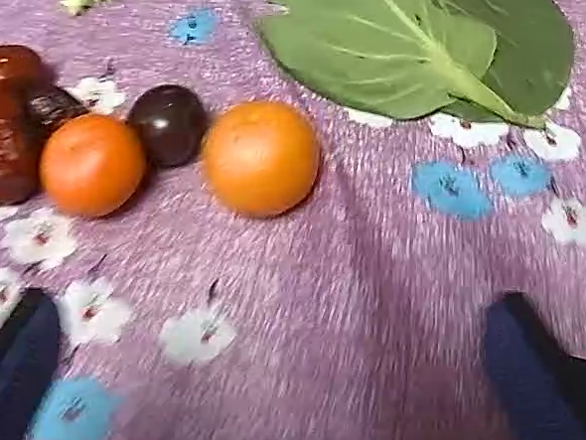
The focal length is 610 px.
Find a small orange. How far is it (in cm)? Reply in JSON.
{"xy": [260, 149], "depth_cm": 17.5}
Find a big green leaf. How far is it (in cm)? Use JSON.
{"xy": [366, 42], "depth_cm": 22.5}
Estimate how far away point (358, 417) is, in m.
0.142
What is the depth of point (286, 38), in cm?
24.0
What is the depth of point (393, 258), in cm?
17.5
